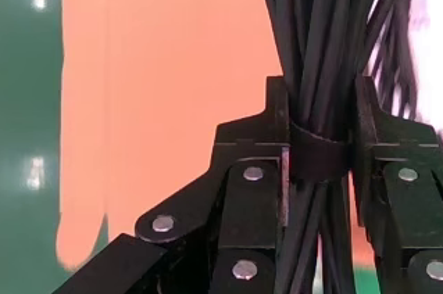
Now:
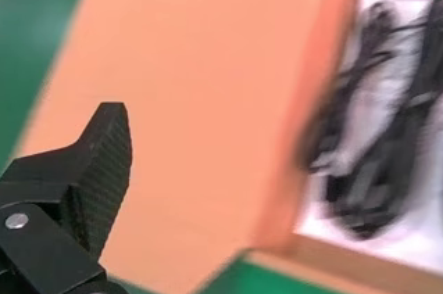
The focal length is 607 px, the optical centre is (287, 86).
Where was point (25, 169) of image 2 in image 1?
on the gripper
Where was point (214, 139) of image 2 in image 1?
[245, 119]
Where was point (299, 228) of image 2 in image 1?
hidden
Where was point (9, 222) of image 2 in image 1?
on the gripper
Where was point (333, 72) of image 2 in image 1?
out of view
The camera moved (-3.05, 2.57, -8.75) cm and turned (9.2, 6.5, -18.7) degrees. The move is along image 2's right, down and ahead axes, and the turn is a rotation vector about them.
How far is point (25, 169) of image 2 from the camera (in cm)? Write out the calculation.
Same point in image 1: it moves with the camera, so can't triangulate
Depth by eye ≈ 12.3 cm
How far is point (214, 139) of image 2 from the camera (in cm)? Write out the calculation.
Same point in image 1: (245, 119)
Lens distortion: small
Corrected for the turn = (245, 119) rotated by (-9.2, -6.5, 18.7) degrees = (150, 191)
Disparity in x = 150 - 214 = -64 px
Pixels from centre = 150 - 287 = -137 px
Depth = (focal length × move right - pixels from centre × move ahead) / disparity = (607 × (-3.05) - (-137) × (-8.75)) / (-64) = (-1851.35 - 1198.75) / (-64) = -3050.1 / (-64) = 47.7 cm
